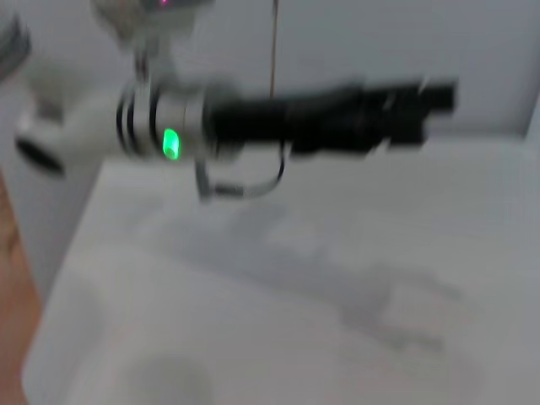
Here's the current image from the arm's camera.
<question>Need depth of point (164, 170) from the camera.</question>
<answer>approximately 63.7 cm</answer>
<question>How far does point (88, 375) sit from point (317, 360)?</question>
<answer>approximately 17.5 cm</answer>
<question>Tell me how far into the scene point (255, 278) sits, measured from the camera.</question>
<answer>approximately 48.7 cm</answer>
